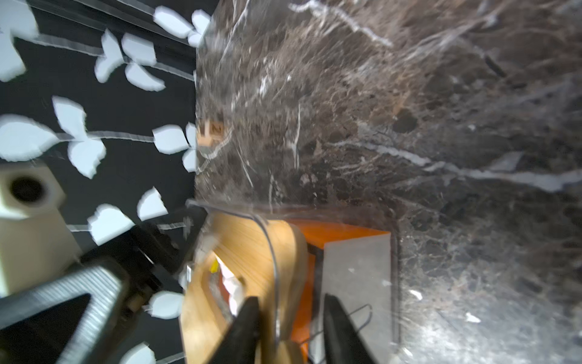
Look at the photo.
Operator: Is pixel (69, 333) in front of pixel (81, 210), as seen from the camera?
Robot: Yes
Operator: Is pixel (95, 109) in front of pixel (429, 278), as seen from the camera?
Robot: No
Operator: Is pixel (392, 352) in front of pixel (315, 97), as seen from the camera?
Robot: Yes
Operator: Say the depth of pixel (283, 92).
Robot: 10.3 in
